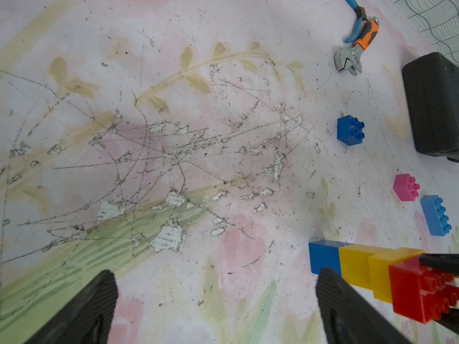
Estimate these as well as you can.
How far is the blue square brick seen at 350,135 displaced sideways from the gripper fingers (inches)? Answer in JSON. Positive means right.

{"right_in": 7.5}

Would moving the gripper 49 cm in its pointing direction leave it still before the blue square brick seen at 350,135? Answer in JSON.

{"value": false}

